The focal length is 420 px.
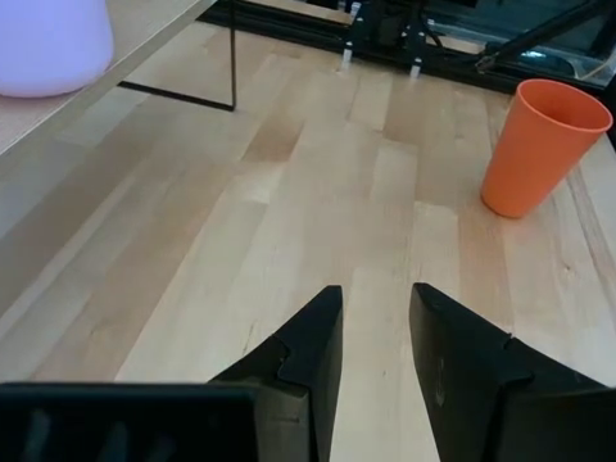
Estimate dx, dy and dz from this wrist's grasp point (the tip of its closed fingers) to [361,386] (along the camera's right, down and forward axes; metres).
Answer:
(0.021, 0.091, 0.185)

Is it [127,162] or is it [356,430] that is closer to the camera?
[356,430]

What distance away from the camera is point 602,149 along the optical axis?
0.562 meters

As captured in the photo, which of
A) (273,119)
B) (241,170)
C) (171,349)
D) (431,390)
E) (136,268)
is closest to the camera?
(431,390)

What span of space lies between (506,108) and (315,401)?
650 mm

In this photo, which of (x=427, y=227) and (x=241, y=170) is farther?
(x=241, y=170)

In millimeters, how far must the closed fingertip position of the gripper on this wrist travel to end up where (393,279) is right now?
261

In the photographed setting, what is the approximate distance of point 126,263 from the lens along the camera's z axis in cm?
34.4

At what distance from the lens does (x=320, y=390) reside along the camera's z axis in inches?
2.84

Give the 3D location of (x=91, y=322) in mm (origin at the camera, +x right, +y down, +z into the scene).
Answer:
(-155, 66, 306)

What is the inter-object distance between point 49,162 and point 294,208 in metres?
0.240

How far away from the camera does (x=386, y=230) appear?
0.402 metres

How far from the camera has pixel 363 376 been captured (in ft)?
0.982

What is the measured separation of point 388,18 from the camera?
0.611 metres

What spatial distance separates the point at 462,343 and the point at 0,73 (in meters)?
0.245

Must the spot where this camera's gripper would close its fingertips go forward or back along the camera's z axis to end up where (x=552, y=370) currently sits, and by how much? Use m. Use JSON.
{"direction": "back", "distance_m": 0.048}

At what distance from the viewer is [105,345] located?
0.969 feet

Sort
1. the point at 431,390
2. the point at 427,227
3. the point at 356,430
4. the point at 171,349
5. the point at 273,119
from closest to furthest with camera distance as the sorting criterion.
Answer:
the point at 431,390 → the point at 356,430 → the point at 171,349 → the point at 427,227 → the point at 273,119

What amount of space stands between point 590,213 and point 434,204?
0.635 ft

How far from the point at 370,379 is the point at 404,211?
7.39 inches

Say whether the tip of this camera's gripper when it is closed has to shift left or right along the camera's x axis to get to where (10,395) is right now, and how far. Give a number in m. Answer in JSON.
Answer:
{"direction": "left", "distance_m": 0.042}

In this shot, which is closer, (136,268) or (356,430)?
(356,430)

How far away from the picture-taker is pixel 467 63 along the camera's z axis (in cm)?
64.7

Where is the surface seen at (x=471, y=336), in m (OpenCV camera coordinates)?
(0.030, 0.019, 0.073)

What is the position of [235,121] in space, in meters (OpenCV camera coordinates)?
(-0.084, -0.129, 0.497)

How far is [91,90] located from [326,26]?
0.531 meters

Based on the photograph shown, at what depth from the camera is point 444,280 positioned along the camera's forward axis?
1.208ft
